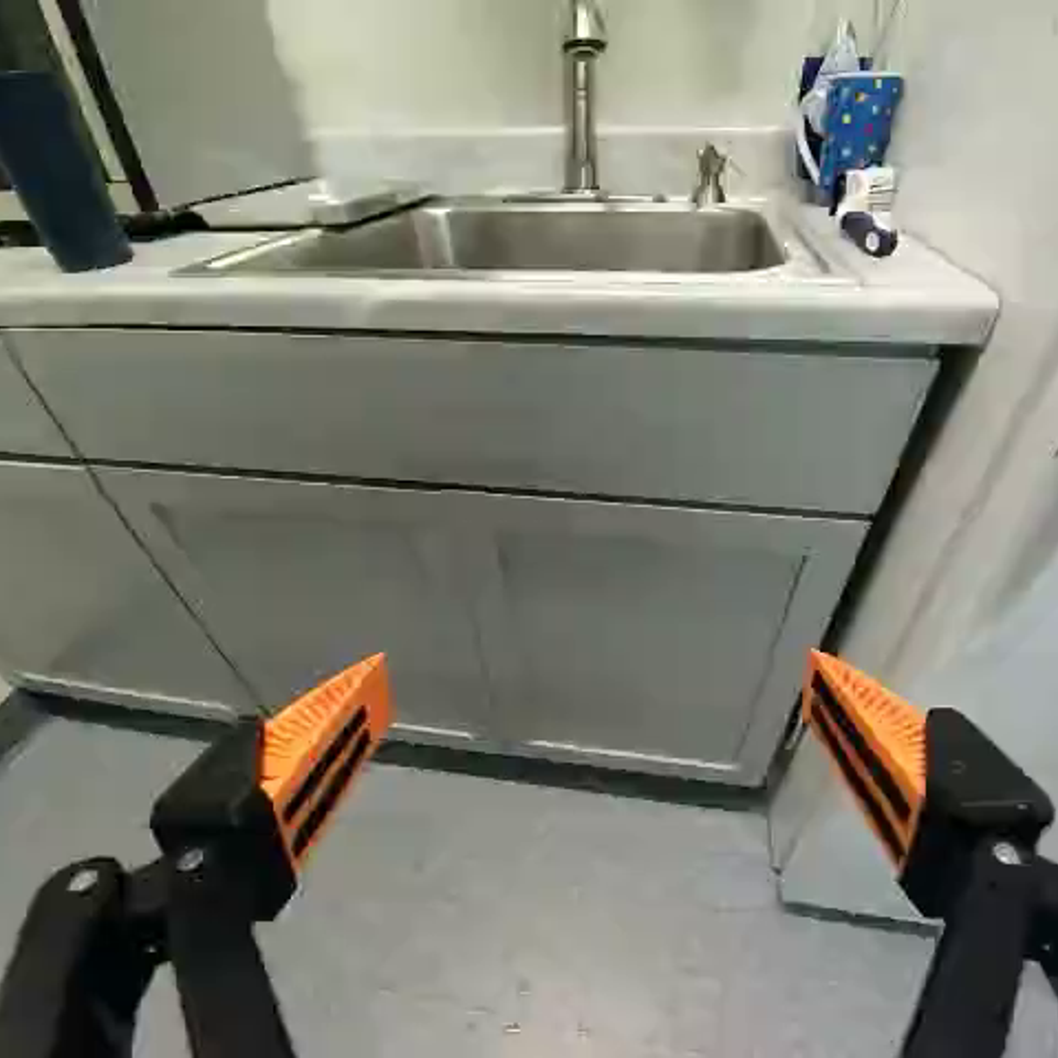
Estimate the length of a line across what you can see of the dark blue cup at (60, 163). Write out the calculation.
Real size ≈ 7.9 cm
Opposite edges: (12, 186), (90, 150)
Size in pixels = √((90 − 12)² + (186 − 150)²) = 86 px
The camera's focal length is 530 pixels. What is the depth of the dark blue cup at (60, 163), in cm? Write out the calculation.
Depth = focal length × real size ÷ size in pixels = 530 × 7.9 ÷ 86 = 48.7 cm
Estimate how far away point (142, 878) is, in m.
0.104
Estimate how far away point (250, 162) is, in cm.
76.8
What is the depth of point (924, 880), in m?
0.115
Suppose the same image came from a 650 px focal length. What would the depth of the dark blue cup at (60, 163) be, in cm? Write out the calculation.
Depth = focal length × real size ÷ size in pixels = 650 × 7.9 ÷ 86 = 59.7 cm
